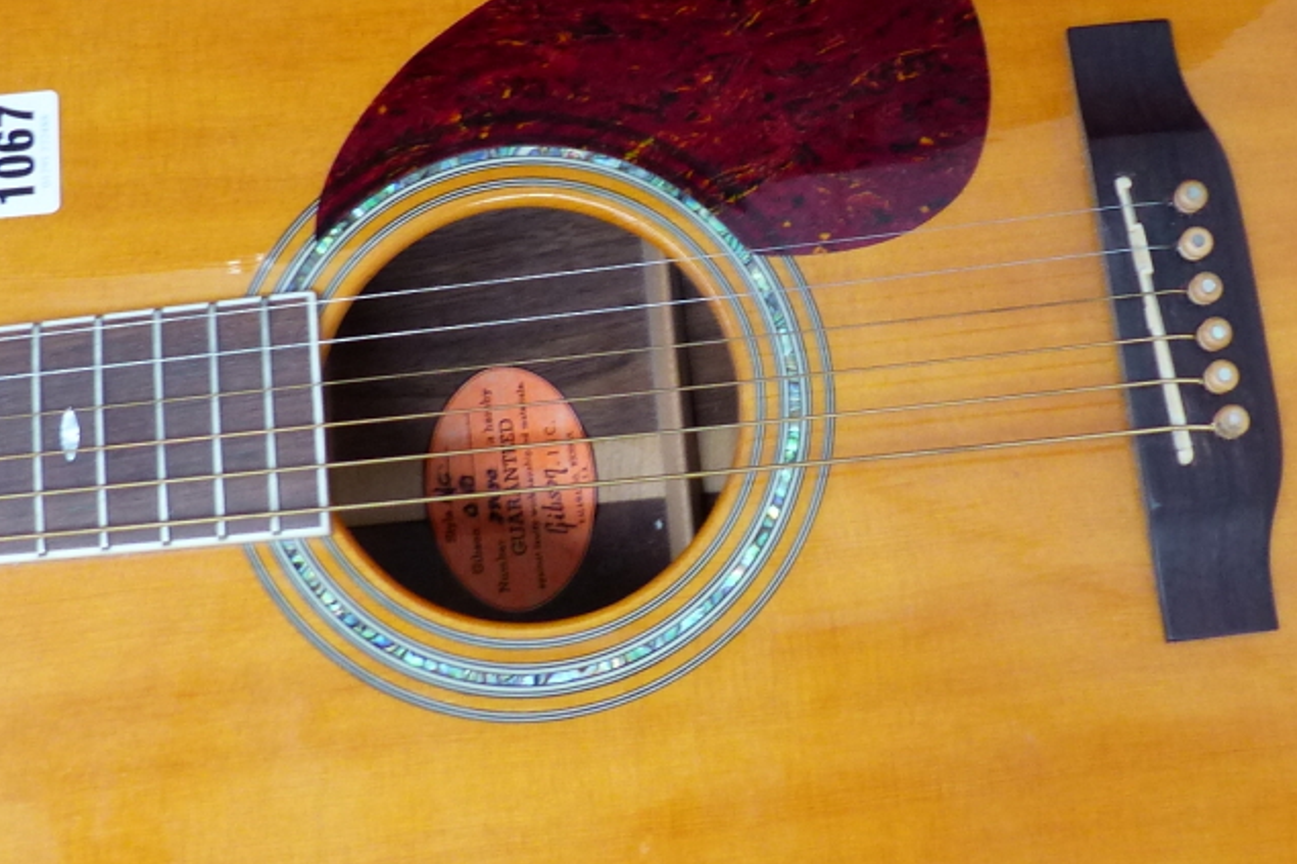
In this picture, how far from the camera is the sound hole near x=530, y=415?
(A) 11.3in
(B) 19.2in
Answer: (B)
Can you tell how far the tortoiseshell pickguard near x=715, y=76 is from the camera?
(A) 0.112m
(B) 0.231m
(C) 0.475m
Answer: (C)
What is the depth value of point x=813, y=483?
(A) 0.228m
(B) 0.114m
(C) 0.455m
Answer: (C)
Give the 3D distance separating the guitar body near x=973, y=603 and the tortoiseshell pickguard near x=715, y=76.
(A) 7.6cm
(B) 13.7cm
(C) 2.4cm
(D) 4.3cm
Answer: (B)
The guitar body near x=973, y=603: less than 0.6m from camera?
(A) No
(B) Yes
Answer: (B)
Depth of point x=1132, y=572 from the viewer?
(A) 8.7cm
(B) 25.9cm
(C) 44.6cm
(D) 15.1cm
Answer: (C)
